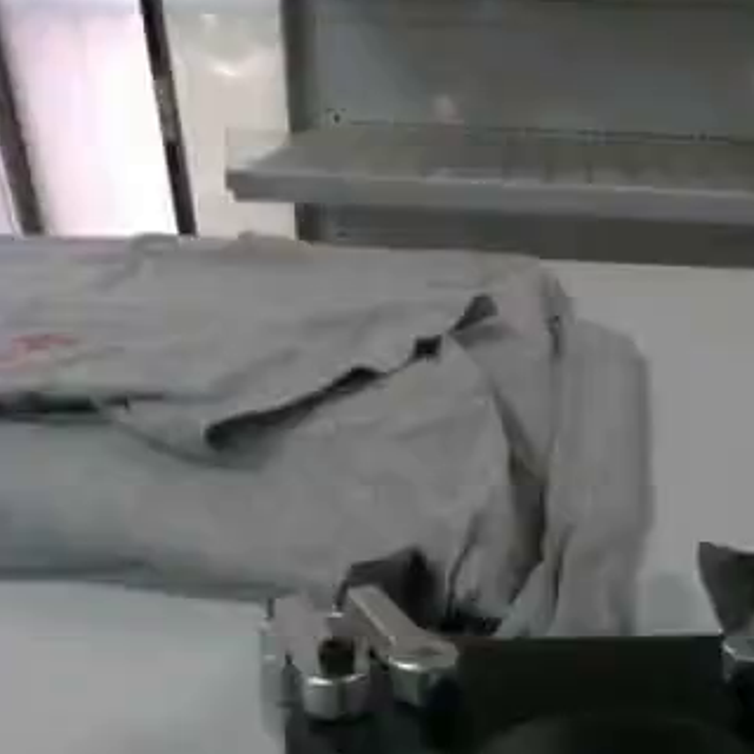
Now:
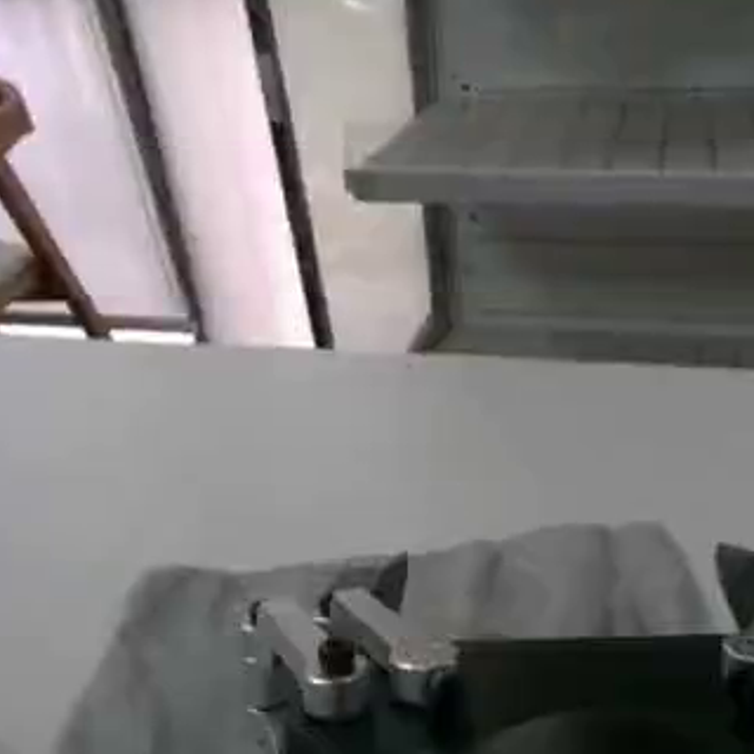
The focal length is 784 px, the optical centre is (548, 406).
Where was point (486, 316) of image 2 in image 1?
hidden
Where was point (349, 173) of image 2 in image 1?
[229, 174]
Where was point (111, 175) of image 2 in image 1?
out of view
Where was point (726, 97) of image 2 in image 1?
[564, 137]
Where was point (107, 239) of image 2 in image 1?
out of view
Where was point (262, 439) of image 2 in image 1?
[179, 280]
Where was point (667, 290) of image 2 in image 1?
hidden
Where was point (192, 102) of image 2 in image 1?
[65, 123]
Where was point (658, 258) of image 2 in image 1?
hidden
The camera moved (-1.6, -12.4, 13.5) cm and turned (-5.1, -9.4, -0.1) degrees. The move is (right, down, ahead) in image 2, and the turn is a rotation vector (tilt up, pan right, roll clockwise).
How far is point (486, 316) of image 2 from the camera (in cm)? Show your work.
Match in image 1: hidden, so can't triangulate
Depth by eye ≈ 132.5 cm
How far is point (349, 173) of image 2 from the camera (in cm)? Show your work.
Match in image 1: (229, 174)
Lens distortion: small
With the camera's turn undone = (229, 174) rotated by (5.1, 9.4, 0.1) degrees = (364, 110)
Parallax in y = 110 − 173 = -63 px
Pixels from centre = 110 − 406 = -296 px
Depth = (focal length × move down − pixels from centre × move ahead) ÷ parallax = (784 × (-12.4) − (-296) × 13.5) ÷ (-63) = (-9721.6 − (-3996)) ÷ (-63) = -5725.6 ÷ (-63) = 90.9 cm
